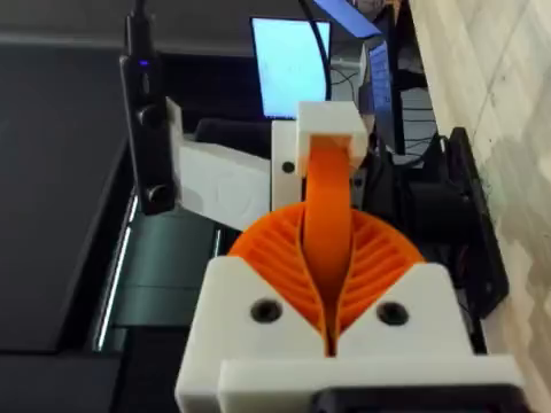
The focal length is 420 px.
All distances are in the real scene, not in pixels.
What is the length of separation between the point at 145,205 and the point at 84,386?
190.9 centimetres

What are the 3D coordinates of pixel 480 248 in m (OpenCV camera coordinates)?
(0.189, 0.039, 0.371)

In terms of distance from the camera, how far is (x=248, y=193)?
309mm

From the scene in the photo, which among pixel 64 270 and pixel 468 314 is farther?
pixel 64 270

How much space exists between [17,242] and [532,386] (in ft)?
9.350

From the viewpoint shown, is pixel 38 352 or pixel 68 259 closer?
pixel 38 352

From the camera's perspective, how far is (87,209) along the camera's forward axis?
2782mm

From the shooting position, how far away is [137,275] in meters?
4.395

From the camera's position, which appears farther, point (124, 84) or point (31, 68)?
point (31, 68)

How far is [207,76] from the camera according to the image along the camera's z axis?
12.532 ft

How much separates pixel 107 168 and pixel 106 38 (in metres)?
1.400

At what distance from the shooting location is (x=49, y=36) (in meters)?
3.713

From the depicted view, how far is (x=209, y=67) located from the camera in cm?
381.9

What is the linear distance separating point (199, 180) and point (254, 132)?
0.067 meters

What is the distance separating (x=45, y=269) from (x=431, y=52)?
2.491 m

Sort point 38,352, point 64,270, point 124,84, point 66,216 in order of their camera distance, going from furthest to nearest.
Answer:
point 66,216
point 64,270
point 38,352
point 124,84

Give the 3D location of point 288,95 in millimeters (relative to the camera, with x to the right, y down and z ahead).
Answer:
(73, -595, 2248)

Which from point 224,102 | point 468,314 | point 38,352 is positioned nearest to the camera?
point 468,314

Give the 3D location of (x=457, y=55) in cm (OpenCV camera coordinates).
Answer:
(21.8, -18.1, 48.2)

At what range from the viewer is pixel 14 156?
301.4cm

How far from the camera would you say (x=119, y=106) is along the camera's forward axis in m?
3.417

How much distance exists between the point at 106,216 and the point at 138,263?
5.437 feet

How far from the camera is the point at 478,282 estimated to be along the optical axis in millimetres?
378
